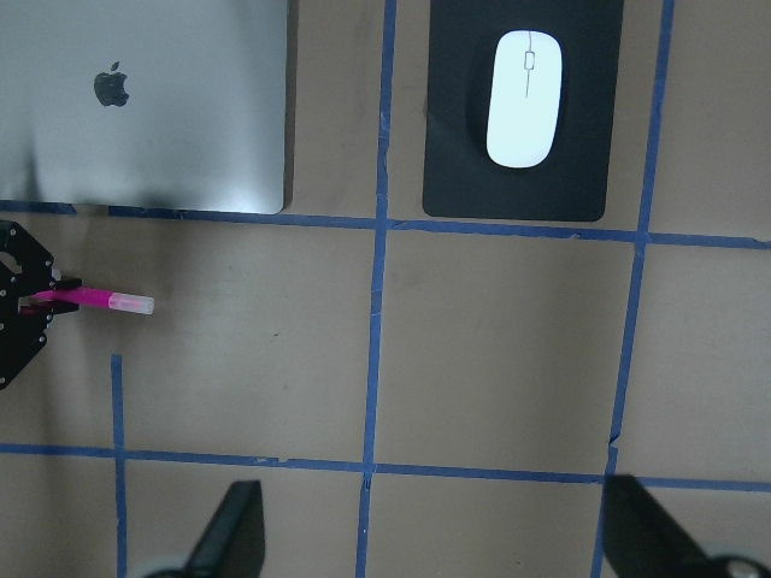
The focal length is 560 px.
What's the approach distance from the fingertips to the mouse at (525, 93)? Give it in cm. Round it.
33 cm from the fingertips.
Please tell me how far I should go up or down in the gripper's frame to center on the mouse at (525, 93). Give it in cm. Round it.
The gripper should go 19 cm up.
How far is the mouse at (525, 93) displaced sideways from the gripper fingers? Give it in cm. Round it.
About 10 cm right.
